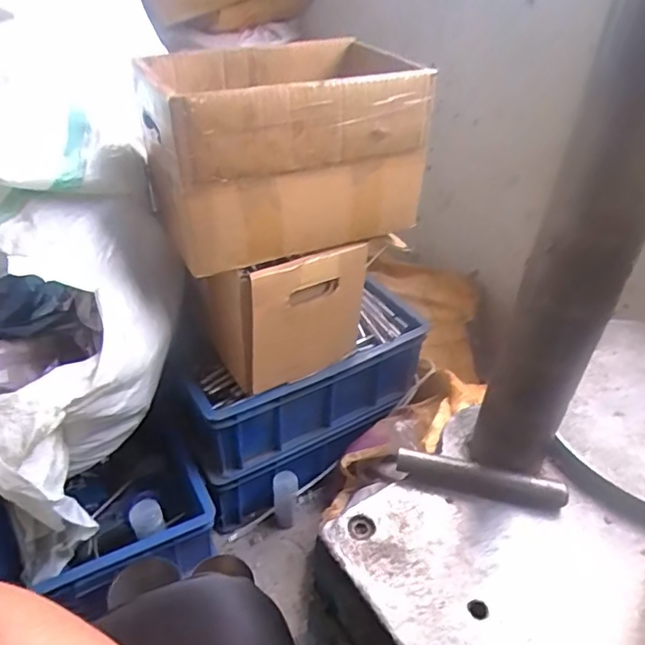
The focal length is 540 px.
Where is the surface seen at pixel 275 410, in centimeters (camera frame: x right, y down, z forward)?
(-6.8, 12.7, 78.0)

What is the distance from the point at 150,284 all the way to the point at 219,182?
0.188 m

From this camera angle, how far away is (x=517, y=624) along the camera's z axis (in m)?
0.382

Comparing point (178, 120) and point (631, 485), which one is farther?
point (178, 120)

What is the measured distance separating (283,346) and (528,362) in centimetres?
37.8

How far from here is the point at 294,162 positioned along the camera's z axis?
22.58 inches

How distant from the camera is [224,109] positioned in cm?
51.3

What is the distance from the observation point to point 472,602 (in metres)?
0.391

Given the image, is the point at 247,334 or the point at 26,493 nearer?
the point at 26,493

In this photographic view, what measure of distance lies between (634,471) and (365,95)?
17.47 inches

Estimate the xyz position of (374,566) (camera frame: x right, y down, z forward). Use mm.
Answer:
(40, 185, 410)

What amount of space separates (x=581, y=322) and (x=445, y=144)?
90.8 centimetres

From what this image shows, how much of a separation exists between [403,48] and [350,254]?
1.985 ft

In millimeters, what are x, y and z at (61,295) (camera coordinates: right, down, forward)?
(-283, -29, 586)

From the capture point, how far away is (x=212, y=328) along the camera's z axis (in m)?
0.759

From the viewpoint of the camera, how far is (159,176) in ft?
2.021

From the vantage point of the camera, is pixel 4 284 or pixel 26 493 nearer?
pixel 26 493

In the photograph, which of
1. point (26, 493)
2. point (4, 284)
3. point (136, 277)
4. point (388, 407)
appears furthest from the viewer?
point (388, 407)

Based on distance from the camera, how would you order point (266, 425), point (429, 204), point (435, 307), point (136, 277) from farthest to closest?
point (429, 204)
point (435, 307)
point (266, 425)
point (136, 277)

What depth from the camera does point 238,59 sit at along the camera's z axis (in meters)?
0.661

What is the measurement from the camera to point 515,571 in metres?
0.412

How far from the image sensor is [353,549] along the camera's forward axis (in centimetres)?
41.9

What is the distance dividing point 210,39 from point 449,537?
1179 millimetres
